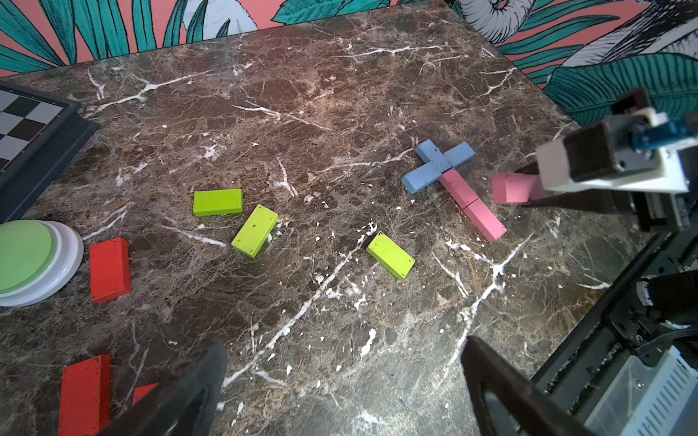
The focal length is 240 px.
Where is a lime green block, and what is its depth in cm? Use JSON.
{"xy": [386, 251], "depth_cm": 32.6}
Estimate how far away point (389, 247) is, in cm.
32.9
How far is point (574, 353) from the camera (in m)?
0.323
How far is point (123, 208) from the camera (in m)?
0.313
